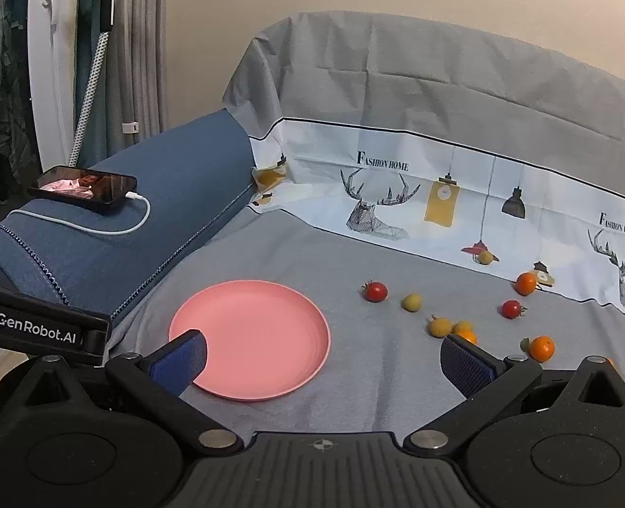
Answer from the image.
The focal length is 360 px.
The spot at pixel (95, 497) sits 1.5 inches from the camera.
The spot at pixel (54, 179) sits 16.0 inches from the camera.
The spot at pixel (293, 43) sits 28.5 inches from the camera.
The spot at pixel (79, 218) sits 14.8 inches from the camera.
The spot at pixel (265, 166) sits 28.9 inches from the camera.
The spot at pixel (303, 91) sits 29.4 inches from the camera.
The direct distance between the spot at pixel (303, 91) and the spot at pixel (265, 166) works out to 7.7 inches.
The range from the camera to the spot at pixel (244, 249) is 23.8 inches.
